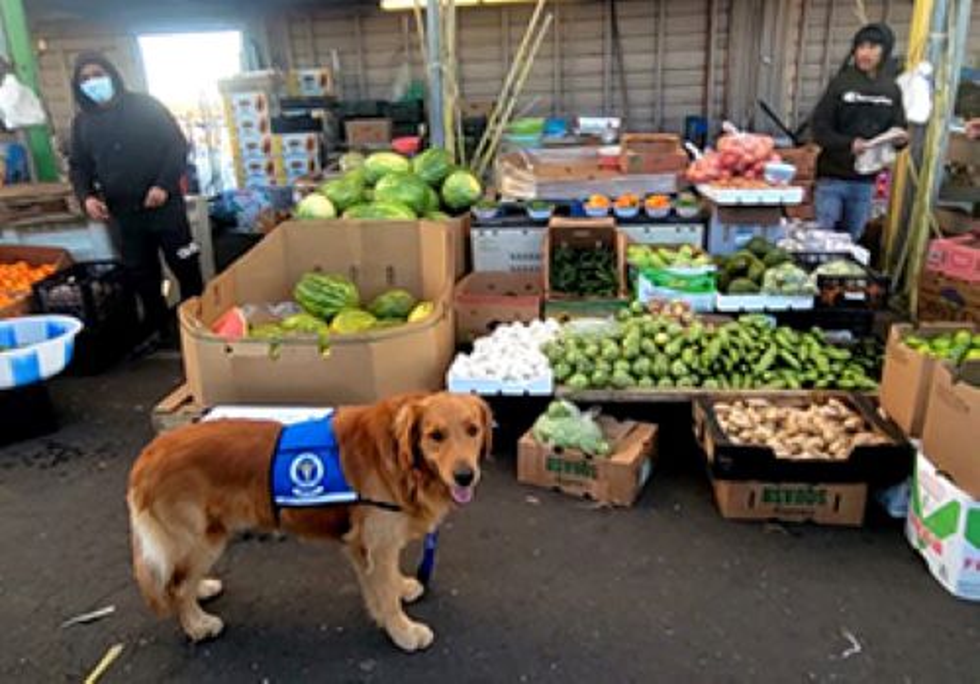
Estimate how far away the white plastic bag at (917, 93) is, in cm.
427.0
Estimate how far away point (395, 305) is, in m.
3.832
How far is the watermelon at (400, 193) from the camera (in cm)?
446.5
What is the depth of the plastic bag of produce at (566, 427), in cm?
293.3
